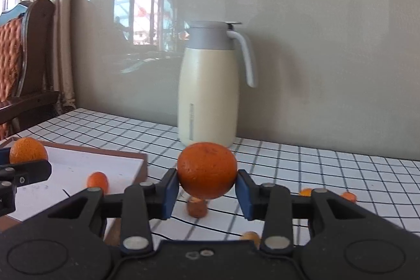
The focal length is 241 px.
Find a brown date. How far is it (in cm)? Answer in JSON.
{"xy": [197, 206], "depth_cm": 31.3}
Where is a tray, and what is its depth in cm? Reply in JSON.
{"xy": [109, 166], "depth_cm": 40.4}
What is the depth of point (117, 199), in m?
0.088
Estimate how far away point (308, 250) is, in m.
0.051
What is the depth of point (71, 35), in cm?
74.4
